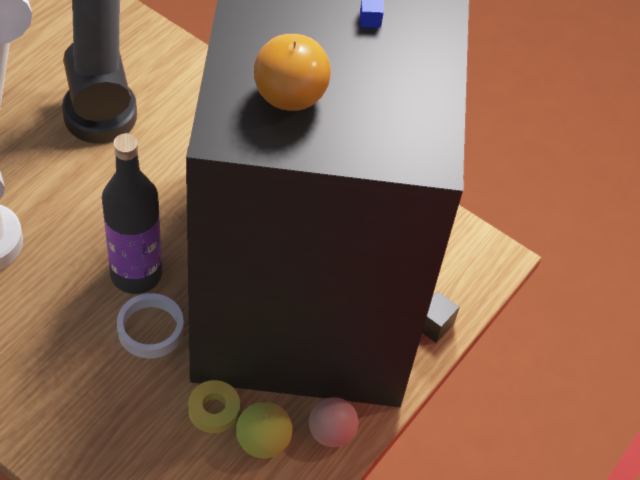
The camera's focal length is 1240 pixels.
Query: Tell me how far into the scene the block at (371, 13) sits, measured from the camera. (in m) Digits only.
Result: 1.42
Query: Tell me how far into the scene the spot at pixel (391, 54) sits, measured from the camera. (in m) Digits only.
Result: 1.42
Query: Tell me how far into the scene the spot at pixel (158, 343) sits, measured from the camera. (in m) Digits only.
Result: 1.73
Query: Tell me how far into the scene the spot at pixel (606, 272) sits, measured from the camera. (in m) Digits only.
Result: 2.99
Query: Tell me how far into the scene the spot at pixel (470, 45) sits, measured from the camera. (in m) Digits only.
Result: 3.39
